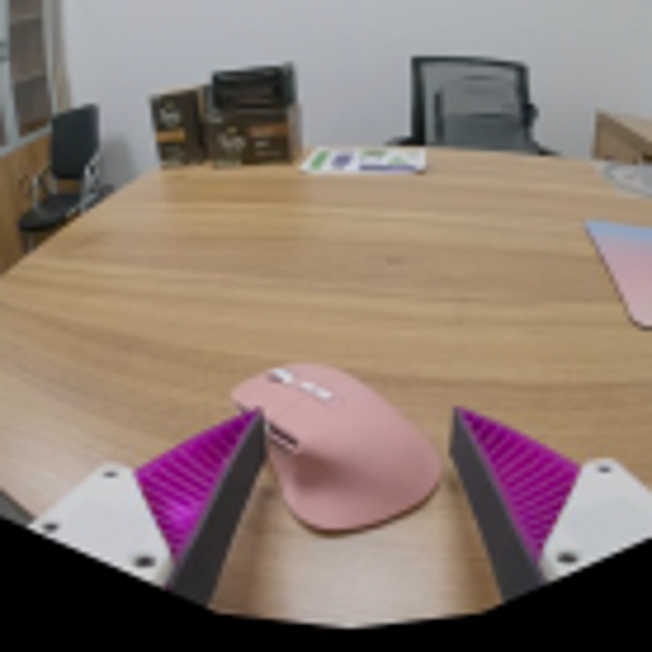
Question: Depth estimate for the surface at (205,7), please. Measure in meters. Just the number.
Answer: 1.559

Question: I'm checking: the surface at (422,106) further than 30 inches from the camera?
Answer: Yes.

